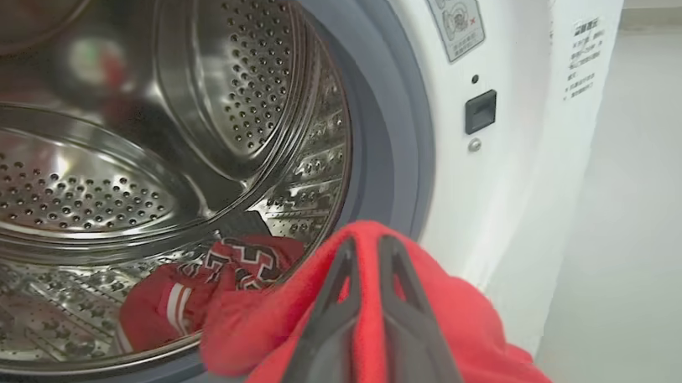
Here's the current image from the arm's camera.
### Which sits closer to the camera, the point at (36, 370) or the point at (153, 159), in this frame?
the point at (36, 370)

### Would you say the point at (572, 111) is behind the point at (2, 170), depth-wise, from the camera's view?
no

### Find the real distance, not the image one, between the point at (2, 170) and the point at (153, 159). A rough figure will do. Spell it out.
one hundred fifty-seven millimetres

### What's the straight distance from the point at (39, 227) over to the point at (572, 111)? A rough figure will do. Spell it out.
five hundred ninety-eight millimetres

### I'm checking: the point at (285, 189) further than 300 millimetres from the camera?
yes

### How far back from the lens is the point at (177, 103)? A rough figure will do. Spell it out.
five hundred thirty-nine millimetres

